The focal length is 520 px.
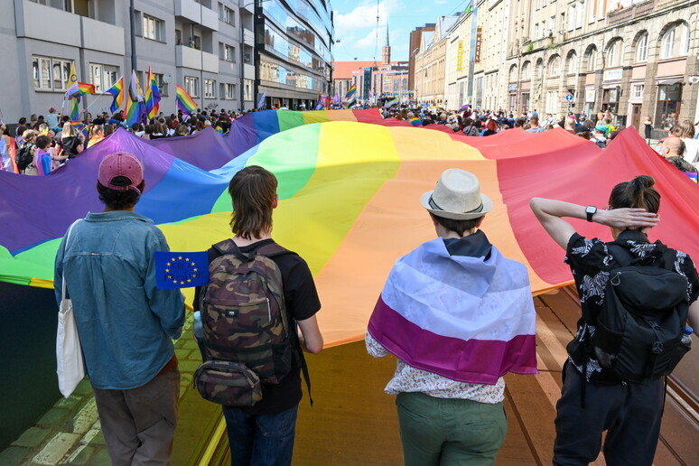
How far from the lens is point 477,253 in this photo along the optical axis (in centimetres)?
221

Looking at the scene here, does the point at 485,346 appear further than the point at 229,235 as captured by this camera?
No

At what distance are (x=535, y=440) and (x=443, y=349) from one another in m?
2.08

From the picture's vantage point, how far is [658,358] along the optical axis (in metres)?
2.40

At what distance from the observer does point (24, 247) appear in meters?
4.29

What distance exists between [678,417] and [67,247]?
4.35 m

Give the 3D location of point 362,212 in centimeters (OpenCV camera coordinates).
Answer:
(11, -17, 445)

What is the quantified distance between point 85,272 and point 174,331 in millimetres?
518

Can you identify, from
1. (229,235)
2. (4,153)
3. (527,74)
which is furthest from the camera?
(527,74)

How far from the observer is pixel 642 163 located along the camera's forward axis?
433 centimetres

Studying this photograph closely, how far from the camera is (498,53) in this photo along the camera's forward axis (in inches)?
2537

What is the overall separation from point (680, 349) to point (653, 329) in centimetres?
19

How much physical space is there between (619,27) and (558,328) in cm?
3360

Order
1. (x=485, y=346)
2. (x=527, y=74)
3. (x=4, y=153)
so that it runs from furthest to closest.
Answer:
(x=527, y=74) > (x=4, y=153) > (x=485, y=346)

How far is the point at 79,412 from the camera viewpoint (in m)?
4.28

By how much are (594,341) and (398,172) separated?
3321 millimetres

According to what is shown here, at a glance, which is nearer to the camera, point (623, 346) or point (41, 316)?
point (623, 346)

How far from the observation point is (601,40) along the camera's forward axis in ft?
116

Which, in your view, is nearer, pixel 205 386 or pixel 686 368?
pixel 205 386

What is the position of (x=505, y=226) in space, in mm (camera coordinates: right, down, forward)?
(1226, -53, 4133)

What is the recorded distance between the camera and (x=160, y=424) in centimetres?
281

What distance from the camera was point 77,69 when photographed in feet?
66.7

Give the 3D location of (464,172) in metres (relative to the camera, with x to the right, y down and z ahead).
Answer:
(0.55, -0.29, 2.53)
